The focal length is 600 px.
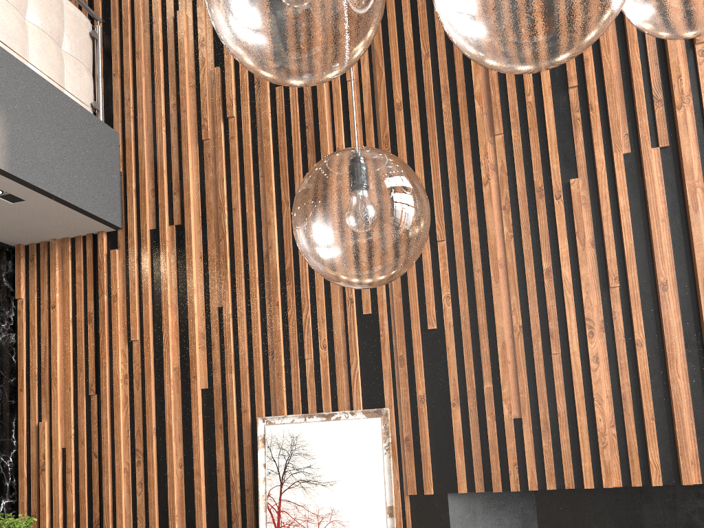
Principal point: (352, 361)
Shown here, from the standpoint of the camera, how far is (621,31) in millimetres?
3021

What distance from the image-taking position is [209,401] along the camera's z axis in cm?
340

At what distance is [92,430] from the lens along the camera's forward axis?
3560mm

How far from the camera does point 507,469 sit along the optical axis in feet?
9.74

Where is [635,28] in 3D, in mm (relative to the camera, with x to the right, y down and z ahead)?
(1401, -1647, 2973)

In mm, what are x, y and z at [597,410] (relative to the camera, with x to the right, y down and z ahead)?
(1171, 229, 2867)

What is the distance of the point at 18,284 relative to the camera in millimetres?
3749

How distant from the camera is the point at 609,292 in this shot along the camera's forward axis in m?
2.92

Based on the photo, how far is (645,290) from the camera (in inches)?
114

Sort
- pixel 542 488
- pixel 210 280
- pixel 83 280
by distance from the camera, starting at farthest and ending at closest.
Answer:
pixel 83 280 > pixel 210 280 > pixel 542 488

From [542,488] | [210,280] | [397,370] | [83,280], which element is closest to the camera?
[542,488]

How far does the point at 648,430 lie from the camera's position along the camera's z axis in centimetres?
280

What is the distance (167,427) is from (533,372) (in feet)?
6.62

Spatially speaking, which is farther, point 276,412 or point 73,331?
point 73,331

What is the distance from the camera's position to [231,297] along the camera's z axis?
3.42 metres

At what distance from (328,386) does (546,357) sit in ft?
3.67

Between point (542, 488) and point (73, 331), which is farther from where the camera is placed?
point (73, 331)

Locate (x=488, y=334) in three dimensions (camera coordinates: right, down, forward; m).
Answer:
(0.69, -0.14, 3.05)

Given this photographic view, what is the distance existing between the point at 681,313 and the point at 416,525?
1.64 metres

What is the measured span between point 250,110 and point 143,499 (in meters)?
2.33

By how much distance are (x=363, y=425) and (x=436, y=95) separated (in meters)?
1.80

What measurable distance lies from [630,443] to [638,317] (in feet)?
1.96

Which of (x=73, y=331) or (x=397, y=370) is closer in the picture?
(x=397, y=370)
